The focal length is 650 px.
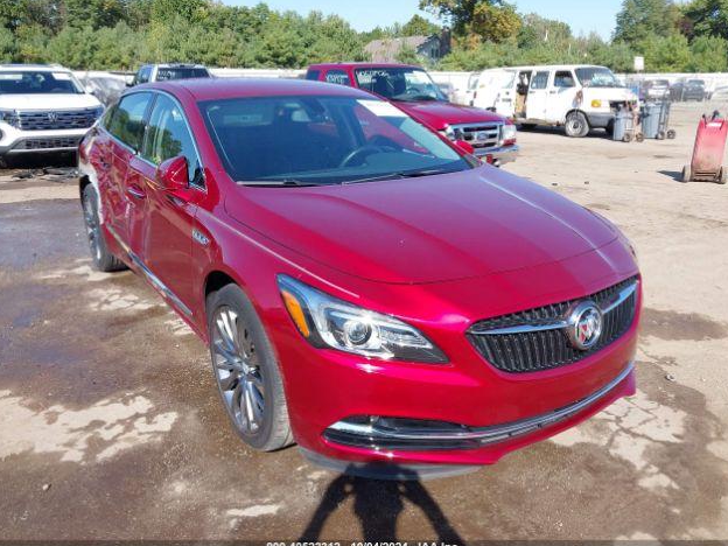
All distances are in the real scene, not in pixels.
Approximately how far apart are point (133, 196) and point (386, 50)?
56.9 m

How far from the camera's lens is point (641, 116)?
17429mm

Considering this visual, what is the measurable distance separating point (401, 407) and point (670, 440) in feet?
5.43

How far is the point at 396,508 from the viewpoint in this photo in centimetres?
274

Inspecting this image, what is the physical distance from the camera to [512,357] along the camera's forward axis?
242 cm

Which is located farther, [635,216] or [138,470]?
[635,216]

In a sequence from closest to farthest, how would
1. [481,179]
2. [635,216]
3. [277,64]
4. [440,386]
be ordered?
[440,386], [481,179], [635,216], [277,64]

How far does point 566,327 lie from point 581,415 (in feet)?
1.49

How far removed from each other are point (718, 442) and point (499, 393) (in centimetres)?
156

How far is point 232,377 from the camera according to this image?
3203 mm

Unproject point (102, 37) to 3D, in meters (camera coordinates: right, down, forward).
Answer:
(-19.52, -17.52, 48.89)

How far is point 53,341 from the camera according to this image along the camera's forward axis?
446cm

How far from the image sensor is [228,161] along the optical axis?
336 centimetres

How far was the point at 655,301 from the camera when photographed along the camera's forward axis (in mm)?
5147

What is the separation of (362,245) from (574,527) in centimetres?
143

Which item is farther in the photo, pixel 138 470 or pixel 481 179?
pixel 481 179

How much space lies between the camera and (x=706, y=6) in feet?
230

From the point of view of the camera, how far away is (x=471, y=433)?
2429 mm

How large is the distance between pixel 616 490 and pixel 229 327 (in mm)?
1890

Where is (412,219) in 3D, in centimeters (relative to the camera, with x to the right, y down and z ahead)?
(22, -24, 296)

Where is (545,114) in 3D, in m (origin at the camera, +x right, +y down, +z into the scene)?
(5.10, -4.44, 18.35)

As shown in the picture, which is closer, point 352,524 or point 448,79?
point 352,524

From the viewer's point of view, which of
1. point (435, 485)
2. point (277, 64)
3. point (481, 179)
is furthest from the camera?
point (277, 64)
